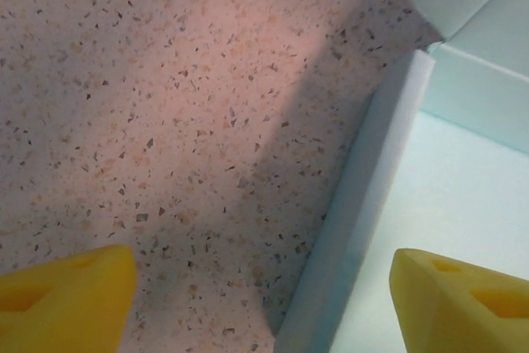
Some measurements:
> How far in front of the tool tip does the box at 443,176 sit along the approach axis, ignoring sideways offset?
1.7 in
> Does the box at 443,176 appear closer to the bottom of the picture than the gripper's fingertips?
Nope
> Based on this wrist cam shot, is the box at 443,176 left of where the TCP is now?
Nope
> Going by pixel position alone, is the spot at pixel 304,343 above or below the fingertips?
Below
